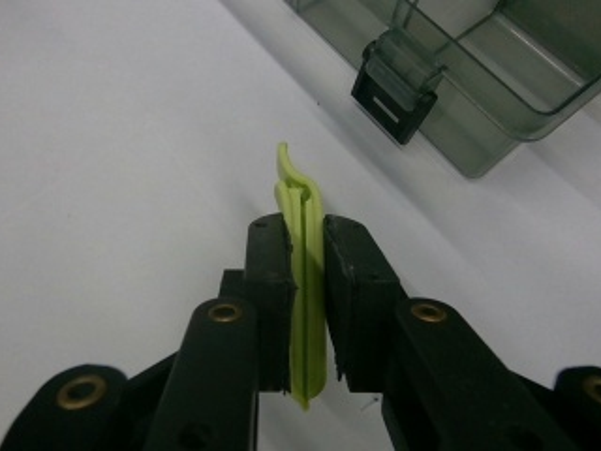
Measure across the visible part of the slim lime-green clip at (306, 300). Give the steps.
Real span ≈ 4.9 cm
Edges: (296, 170), (314, 395)
Span in pixels = sqrt((314 - 296)^2 + (395 - 170)^2) = 226 px
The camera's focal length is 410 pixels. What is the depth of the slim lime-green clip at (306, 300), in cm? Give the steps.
Depth = focal length * real span / span in pixels = 410 * 4.9 / 226 = 8.9 cm
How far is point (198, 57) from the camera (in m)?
0.160
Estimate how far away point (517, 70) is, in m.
0.152
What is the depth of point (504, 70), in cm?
15.2
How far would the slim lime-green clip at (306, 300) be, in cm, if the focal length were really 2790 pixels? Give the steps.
Depth = focal length * real span / span in pixels = 2790 * 4.9 / 226 = 60.5 cm
